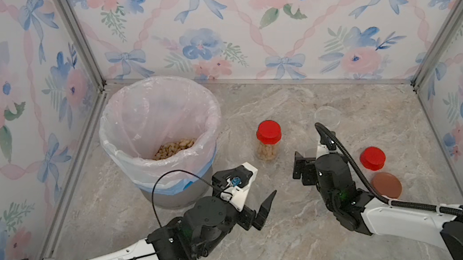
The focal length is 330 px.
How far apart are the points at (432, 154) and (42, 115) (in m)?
1.16
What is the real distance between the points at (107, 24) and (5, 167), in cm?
53.9
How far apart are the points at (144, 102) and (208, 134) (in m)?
0.23
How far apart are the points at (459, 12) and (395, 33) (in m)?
0.18
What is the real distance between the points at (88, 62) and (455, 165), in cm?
127.2
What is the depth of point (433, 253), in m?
0.85
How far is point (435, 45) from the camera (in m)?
1.12
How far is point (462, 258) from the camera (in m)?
0.46
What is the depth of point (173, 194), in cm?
75.6
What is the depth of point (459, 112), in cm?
104.6
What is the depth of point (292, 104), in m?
1.17
